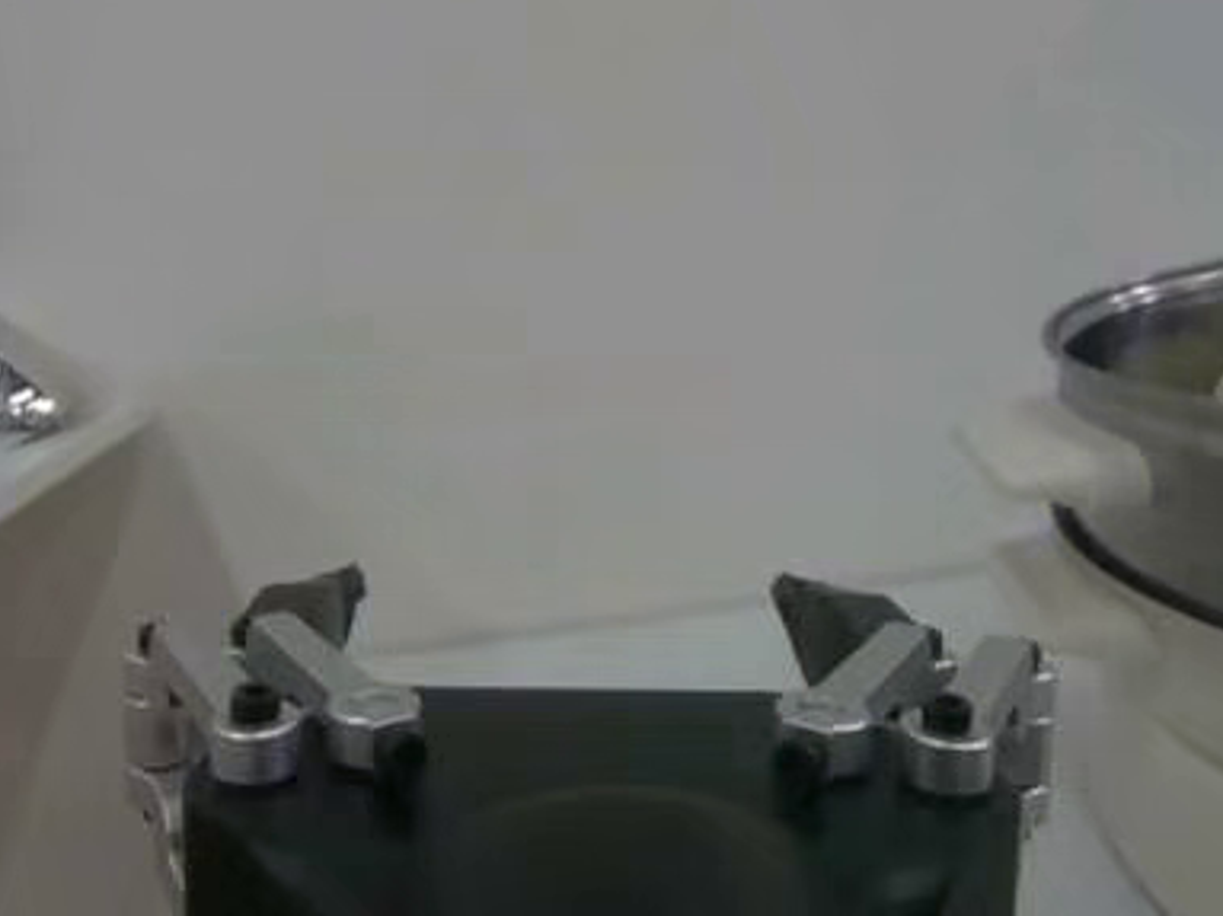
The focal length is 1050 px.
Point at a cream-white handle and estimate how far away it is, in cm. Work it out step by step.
Pixel: (1048, 458)
Edges: (977, 417), (1135, 506)
Apparent size = √((1135 − 977)² + (506 − 417)²) = 181 px
Physical size ≈ 6.7 cm
Depth = focal length × physical size ÷ apparent size = 1050 × 6.7 ÷ 181 = 38.9 cm
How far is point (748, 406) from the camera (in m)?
0.70
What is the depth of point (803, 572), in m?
0.72
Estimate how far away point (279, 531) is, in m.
0.73
